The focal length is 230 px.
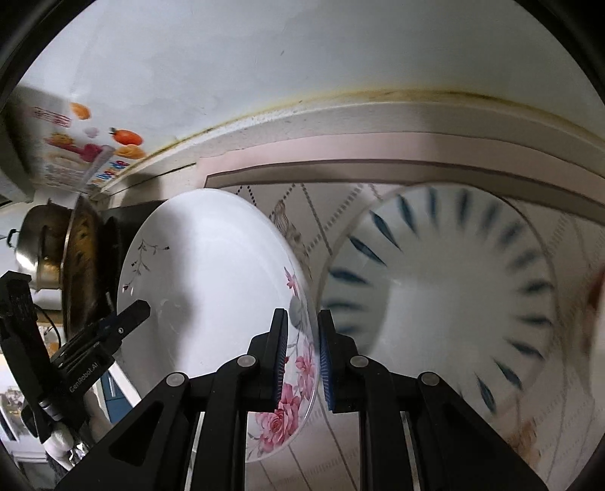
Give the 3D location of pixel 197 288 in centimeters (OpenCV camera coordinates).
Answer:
(-8.6, 2.6, 18.0)

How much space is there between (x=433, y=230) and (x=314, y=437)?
0.223 m

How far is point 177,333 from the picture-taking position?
7.18 inches

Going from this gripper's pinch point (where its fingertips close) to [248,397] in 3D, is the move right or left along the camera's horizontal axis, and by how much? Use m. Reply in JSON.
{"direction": "left", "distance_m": 0.017}

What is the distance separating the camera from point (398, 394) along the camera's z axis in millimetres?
61

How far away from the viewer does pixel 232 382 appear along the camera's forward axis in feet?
0.203

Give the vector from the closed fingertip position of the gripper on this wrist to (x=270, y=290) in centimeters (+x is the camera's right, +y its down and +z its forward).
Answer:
(-2.1, -1.5, 1.9)

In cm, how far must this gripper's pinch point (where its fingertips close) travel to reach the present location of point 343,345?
4.8

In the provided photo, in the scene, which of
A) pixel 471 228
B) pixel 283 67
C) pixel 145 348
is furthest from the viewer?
pixel 145 348

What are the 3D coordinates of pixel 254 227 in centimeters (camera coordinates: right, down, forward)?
(-2.7, -1.8, 13.6)

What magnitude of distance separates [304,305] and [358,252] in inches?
3.75

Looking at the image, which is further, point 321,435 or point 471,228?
point 321,435

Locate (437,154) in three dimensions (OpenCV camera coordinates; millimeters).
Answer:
(117, -88, 163)

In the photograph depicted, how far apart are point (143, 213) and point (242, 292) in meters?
0.374

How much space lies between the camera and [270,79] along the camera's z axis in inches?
5.65

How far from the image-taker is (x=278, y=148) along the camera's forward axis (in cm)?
23.8

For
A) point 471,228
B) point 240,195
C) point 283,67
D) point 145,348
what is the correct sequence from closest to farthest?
point 283,67 → point 471,228 → point 145,348 → point 240,195

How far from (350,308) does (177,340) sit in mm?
156

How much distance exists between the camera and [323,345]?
0.092 m

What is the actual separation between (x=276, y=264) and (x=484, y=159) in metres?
0.193

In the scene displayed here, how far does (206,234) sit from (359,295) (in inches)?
5.08

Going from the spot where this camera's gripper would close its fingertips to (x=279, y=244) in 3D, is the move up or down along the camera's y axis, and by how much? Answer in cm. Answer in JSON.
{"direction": "up", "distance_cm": 4.3}

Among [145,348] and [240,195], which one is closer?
[145,348]

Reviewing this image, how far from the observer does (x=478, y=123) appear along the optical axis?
0.122 meters

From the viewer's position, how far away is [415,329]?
0.161 meters

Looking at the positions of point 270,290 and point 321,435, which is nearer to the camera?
point 270,290

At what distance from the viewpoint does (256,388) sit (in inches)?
2.56
